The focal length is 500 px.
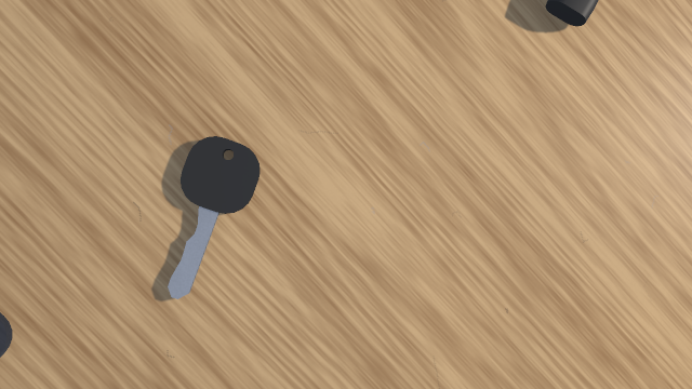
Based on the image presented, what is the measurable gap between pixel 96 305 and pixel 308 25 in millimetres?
126

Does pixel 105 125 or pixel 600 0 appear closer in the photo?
pixel 105 125

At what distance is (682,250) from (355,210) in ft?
0.439

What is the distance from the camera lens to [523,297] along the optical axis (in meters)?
0.192

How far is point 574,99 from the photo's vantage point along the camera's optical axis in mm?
197

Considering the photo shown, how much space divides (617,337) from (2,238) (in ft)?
0.753

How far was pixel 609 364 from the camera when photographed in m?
0.195

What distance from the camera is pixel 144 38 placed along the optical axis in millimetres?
179

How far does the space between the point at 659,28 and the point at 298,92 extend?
14.8 cm

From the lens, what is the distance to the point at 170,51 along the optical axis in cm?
17.9

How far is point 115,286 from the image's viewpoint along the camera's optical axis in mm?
175

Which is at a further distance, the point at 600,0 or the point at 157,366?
the point at 600,0

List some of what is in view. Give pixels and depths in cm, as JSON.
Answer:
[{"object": "key", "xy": [212, 198], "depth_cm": 17.6}]

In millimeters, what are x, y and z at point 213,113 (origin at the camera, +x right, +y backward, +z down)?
(-48, -181, -29)

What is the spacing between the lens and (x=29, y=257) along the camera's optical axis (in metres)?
0.172

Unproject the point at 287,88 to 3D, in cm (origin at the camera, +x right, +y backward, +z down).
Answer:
(-2.2, -18.4, -3.9)

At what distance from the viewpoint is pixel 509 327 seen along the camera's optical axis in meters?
0.191

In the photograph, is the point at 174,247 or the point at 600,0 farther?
the point at 600,0
